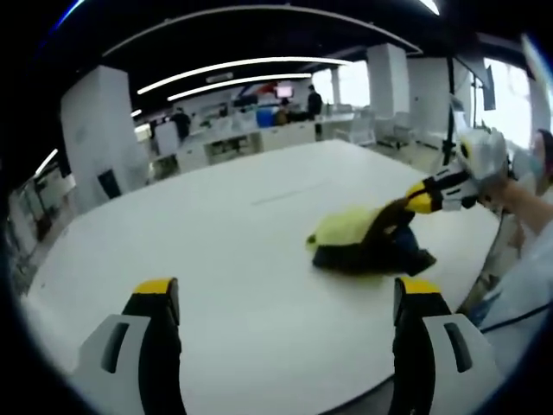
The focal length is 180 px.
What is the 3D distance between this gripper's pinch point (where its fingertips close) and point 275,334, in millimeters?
191

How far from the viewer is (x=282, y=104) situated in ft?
15.934

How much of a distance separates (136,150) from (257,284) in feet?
8.701

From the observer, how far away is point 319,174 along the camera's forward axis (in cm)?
74.0

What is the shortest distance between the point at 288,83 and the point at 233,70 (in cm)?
194.4

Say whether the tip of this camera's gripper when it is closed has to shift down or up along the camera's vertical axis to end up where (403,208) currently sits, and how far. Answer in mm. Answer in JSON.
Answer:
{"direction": "up", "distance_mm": 41}

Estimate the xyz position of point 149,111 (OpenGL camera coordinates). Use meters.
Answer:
(-4.677, 3.176, -4.468)

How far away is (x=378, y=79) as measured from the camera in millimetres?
3176

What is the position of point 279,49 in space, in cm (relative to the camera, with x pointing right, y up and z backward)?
(-14.2, 416.0, -369.8)

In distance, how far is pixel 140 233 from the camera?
1.639ft

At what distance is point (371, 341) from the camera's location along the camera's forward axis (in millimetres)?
194

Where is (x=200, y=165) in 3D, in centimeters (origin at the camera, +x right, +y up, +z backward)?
(-113.0, 49.6, -222.9)

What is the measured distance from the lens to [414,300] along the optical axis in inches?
2.53

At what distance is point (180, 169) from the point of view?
2.133m

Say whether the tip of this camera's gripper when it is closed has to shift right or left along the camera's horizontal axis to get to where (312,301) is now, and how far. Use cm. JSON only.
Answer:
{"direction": "right", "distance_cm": 5.0}

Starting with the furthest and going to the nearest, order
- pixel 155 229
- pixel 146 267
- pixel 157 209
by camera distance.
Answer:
1. pixel 157 209
2. pixel 155 229
3. pixel 146 267

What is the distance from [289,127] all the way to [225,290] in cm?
240.8

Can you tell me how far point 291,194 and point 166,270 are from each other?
0.446 m

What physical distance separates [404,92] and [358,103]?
2.004m

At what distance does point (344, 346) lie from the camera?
0.199m

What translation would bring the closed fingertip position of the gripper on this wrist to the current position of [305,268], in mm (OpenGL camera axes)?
(44, -81, -224)

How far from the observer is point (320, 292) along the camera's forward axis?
29.5cm

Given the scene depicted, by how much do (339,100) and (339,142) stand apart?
18.103 ft

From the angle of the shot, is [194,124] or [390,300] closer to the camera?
[390,300]

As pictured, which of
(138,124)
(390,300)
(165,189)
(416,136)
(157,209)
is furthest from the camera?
(138,124)

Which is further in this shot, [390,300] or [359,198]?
[359,198]

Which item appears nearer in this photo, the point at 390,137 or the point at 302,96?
the point at 390,137
